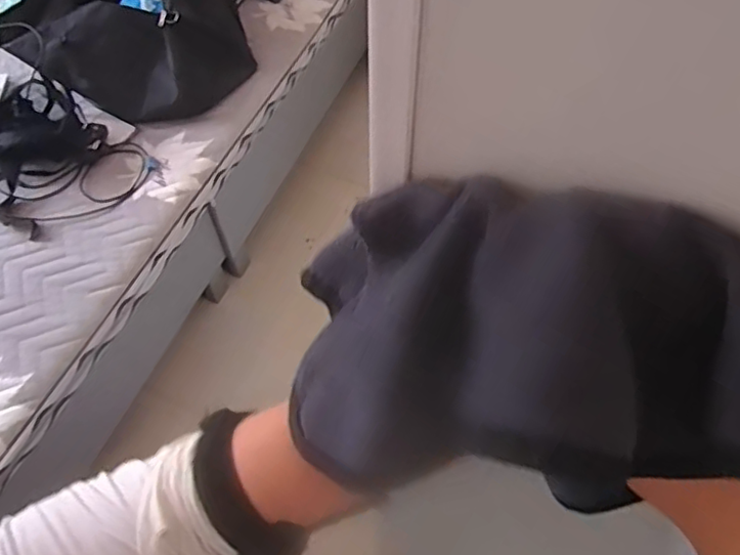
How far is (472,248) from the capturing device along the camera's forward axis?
0.206 meters

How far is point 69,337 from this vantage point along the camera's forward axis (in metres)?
1.149

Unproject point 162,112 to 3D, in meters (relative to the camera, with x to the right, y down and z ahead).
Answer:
(-0.493, -0.393, 1.419)

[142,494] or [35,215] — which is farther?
[35,215]

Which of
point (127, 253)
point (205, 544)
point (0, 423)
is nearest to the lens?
point (205, 544)

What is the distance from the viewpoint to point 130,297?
121.3cm

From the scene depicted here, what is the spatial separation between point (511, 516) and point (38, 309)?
3.733 ft

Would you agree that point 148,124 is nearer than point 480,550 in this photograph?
Yes

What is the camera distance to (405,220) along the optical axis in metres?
0.224

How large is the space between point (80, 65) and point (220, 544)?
53.73 inches

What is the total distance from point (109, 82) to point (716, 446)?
1481 millimetres

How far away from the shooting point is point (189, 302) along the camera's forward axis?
1.470 meters

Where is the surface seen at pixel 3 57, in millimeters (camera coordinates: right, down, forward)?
(-934, -559, 1495)

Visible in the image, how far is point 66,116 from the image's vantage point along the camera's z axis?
1.392m

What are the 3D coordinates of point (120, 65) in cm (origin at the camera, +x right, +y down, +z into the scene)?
(-58.8, -50.0, 139.2)

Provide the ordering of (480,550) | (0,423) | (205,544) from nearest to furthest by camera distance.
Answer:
(205,544), (0,423), (480,550)

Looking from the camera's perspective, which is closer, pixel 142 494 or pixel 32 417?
pixel 142 494

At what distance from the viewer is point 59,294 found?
1191 millimetres

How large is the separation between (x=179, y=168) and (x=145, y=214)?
132 mm

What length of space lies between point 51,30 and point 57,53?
7.7 centimetres

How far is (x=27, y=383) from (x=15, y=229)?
355 mm

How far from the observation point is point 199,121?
1.420m

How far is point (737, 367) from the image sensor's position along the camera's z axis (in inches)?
7.16
